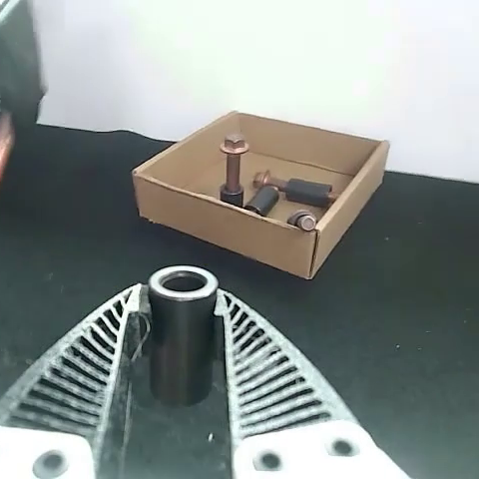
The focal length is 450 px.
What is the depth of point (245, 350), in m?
0.106
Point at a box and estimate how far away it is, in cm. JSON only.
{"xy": [267, 191], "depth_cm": 35.5}
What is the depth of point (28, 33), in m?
0.171
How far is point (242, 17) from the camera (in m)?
0.404
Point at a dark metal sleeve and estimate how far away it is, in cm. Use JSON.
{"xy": [181, 334], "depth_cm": 12.3}
